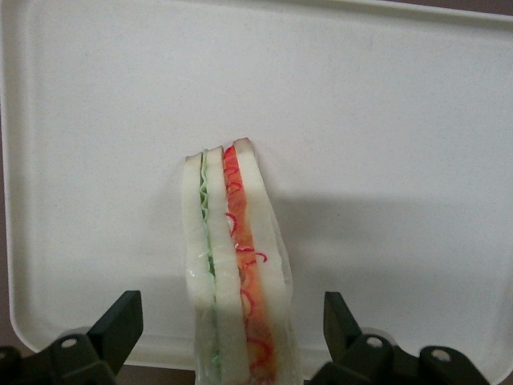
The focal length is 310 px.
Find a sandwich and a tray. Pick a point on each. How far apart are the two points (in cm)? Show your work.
Sandwich: at (232, 265), depth ≈ 15.3 cm
Tray: at (385, 120), depth ≈ 20.9 cm
Difference across the image ≈ 13.0 cm
Depth difference = 20.9 − 15.3 = 5.6 cm
Total distance = √(difference across the image² + depth difference²) = √(13.0² + 5.6²) = 14.2 cm
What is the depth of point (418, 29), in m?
0.198
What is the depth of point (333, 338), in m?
0.128
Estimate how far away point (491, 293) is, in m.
0.233
